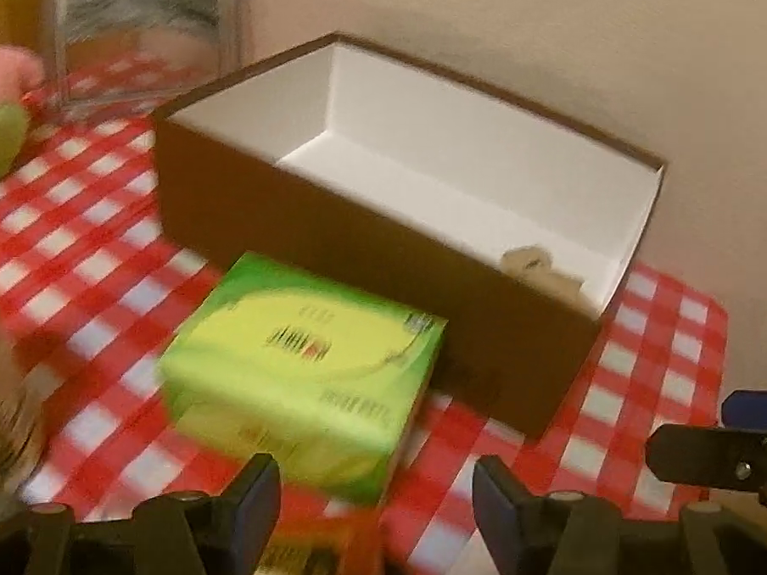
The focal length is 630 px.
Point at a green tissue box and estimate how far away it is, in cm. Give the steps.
Location: (300, 368)
Edges: (177, 334), (411, 416)
Size in pixels = √((411 - 177)² + (416 - 334)²) = 248 px
Physical size ≈ 13.0 cm
Distance = focal length × physical size / size in pixels = 630 × 13.0 / 248 = 33.0 cm
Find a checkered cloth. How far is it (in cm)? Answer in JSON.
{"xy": [84, 280], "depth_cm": 45.4}
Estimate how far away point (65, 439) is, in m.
0.354
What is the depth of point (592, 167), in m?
0.522
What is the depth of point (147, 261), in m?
0.480
